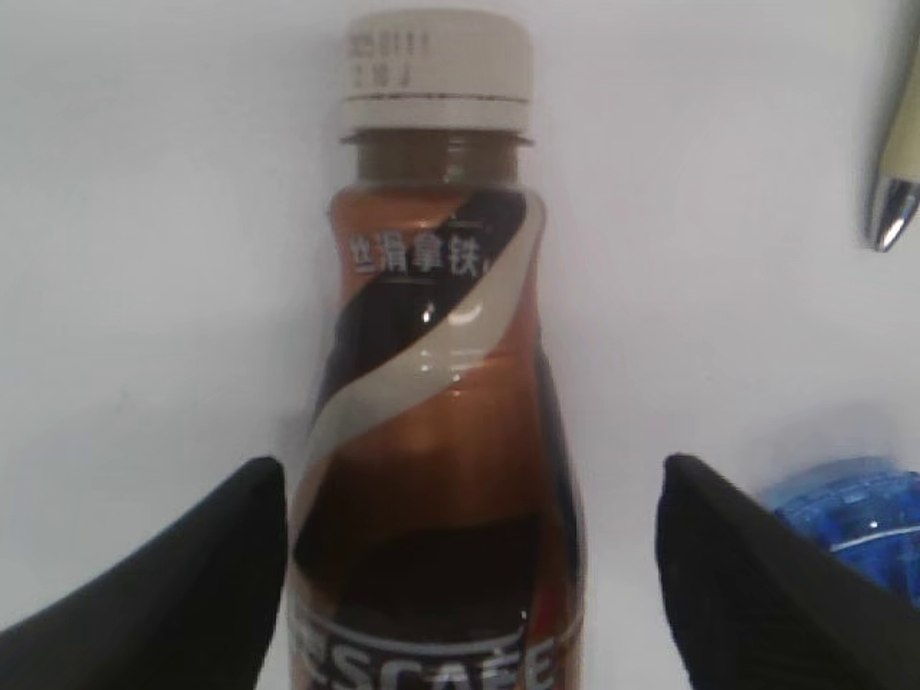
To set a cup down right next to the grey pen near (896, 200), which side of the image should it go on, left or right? right
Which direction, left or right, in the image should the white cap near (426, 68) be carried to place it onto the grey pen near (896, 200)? right
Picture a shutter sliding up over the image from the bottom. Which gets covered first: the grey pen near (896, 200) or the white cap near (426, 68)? the grey pen
